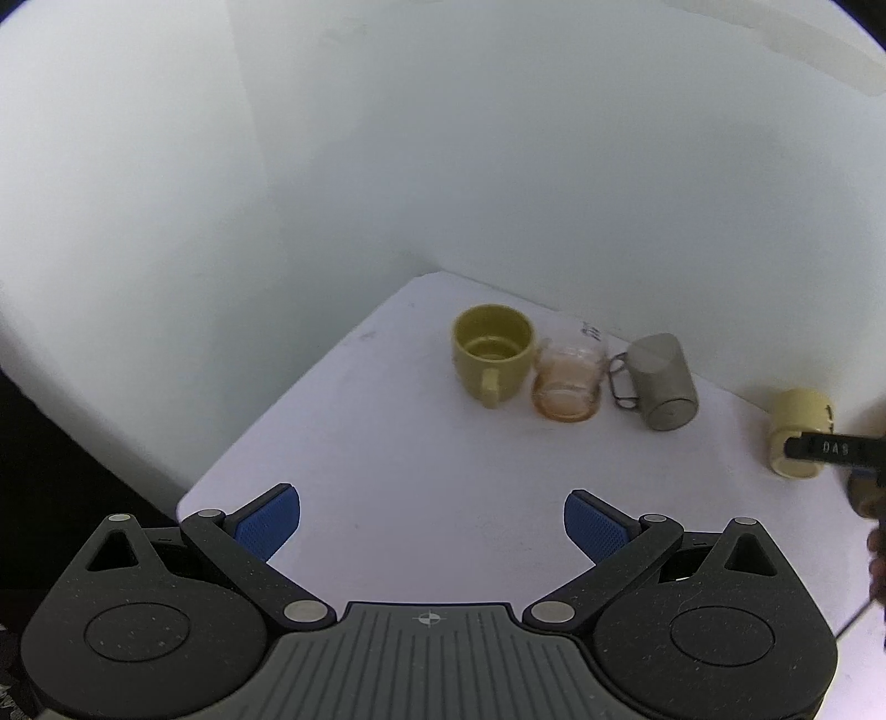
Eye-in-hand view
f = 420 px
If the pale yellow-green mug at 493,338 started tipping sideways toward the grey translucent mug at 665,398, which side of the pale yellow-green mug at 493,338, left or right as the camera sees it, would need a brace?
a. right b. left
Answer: a
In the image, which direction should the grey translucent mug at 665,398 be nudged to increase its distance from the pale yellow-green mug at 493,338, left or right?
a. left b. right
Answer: b
